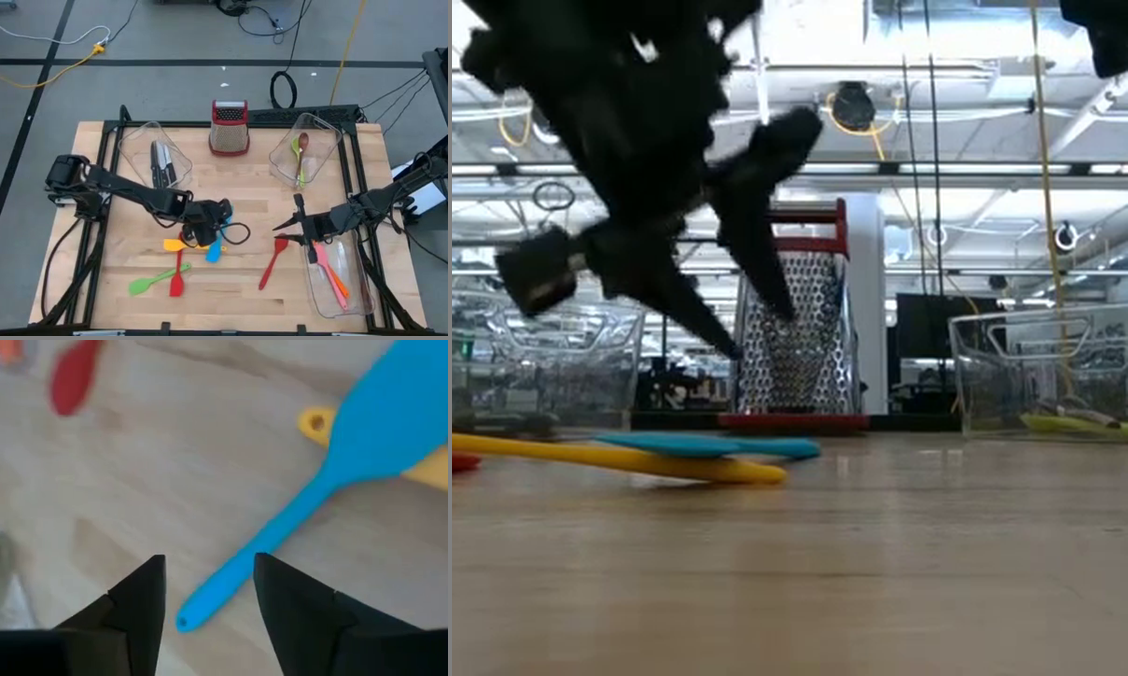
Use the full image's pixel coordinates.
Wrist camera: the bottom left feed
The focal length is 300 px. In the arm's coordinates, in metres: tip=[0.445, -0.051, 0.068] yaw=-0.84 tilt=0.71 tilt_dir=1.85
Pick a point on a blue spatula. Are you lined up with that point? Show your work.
Blue spatula: at (327, 488)
Where the gripper would land, going straight down: (264, 544)
Gap right in the image ≈ 0.030 m
Gap up in the image ≈ 0.027 m
Image right, in the arm's axes = (cos(yaw), sin(yaw)) = (cos(-0.84), sin(-0.84)) = (0.667, -0.745)
Image up, in the arm's axes = (-sin(yaw), cos(yaw)) = (0.745, 0.667)
Move = gap right * image right + gap up * image up = 0.030 * (0.667, -0.745) + 0.027 * (0.745, 0.667) = (0.040, -0.004) m
Target = tip + move = (0.445, -0.051) + (0.040, -0.004) = (0.485, -0.055) m
Distance to move = sqrt(0.040^2 + (-0.004)^2) = 0.040 m
Lined up (within 0.02 m)? 0.040 >= 0.02, so no
